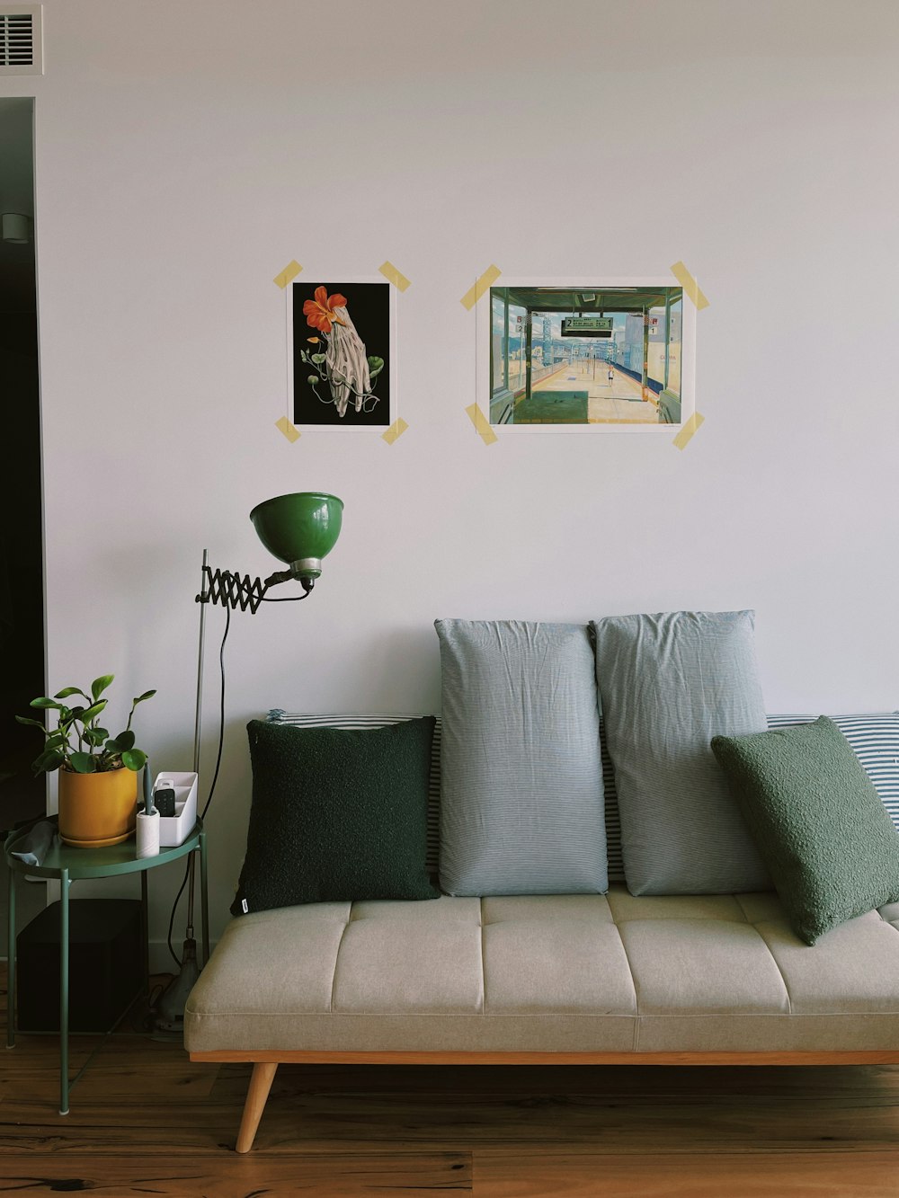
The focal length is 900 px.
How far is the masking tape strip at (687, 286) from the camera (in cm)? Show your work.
Edge pixels: (675, 263), (705, 308)
Actual span ~ 15.4 cm
Span in pixels = sqrt((705 - 675)**2 + (308 - 263)**2) = 54 px
Depth = focal length * actual span / span in pixels = 900 * 15.4 / 54 = 256.7 cm
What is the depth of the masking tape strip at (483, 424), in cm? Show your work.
Edge pixels: (470, 404), (492, 444)
Actual span ~ 12.9 cm
Span in pixels = sqrt((492 - 470)**2 + (444 - 404)**2) = 46 px
Depth = focal length * actual span / span in pixels = 900 * 12.9 / 46 = 252.4 cm
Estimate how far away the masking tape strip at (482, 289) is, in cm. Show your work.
Edge pixels: (497, 267), (463, 307)
Actual span ~ 14.7 cm
Span in pixels = sqrt((497 - 463)**2 + (307 - 267)**2) = 52 px
Depth = focal length * actual span / span in pixels = 900 * 14.7 / 52 = 254.4 cm
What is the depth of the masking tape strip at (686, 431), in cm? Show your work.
Edge pixels: (701, 414), (676, 447)
Actual span ~ 12.0 cm
Span in pixels = sqrt((701 - 676)**2 + (447 - 414)**2) = 41 px
Depth = focal length * actual span / span in pixels = 900 * 12.0 / 41 = 263.4 cm
